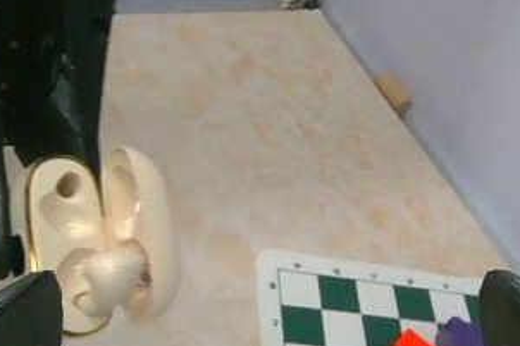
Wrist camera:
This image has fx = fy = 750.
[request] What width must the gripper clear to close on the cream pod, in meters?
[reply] About 0.042 m, judging by the image.
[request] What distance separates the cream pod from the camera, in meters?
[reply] Around 0.219 m.
